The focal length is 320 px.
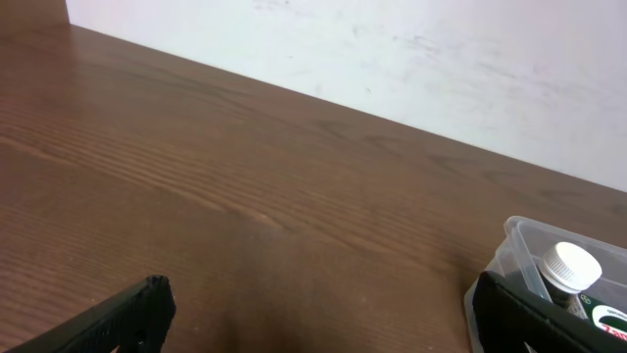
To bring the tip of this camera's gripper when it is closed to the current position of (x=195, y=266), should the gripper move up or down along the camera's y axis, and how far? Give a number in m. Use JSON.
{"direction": "down", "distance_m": 0.042}

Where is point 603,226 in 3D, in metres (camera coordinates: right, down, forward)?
(0.453, 0.076, 0.494)

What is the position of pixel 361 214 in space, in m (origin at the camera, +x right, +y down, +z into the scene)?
(0.055, 0.043, 0.376)

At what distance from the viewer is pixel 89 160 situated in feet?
1.112

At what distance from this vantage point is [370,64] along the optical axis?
1.826 ft

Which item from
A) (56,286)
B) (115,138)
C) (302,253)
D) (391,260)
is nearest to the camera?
(56,286)

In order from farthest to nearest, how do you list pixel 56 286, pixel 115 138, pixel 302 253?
pixel 115 138, pixel 302 253, pixel 56 286

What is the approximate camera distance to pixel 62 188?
0.300 metres

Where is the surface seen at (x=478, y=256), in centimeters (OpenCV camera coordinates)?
(19.0, 9.2, 36.8)

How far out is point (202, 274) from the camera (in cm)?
26.7

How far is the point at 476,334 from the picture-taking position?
0.930 ft

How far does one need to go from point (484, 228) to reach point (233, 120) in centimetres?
37.9

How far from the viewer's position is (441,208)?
0.425m

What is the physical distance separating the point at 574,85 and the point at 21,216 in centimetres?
75.2

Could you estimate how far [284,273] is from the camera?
28.7 cm

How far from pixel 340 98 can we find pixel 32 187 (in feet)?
1.522

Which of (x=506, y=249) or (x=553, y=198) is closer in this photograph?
(x=506, y=249)

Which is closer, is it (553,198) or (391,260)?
(391,260)

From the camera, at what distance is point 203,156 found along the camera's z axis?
15.35 inches

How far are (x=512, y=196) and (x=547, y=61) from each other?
0.749 feet

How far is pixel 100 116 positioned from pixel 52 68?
15.6 cm

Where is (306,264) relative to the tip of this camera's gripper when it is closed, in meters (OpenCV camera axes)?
(-0.007, 0.048, 0.205)

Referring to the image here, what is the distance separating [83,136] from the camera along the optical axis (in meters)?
0.366

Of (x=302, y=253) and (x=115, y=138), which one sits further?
(x=115, y=138)

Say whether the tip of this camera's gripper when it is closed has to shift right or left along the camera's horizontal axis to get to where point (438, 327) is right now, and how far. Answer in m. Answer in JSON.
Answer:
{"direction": "right", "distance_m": 0.111}

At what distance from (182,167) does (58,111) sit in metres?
0.182

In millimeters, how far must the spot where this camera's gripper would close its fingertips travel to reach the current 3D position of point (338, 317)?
191
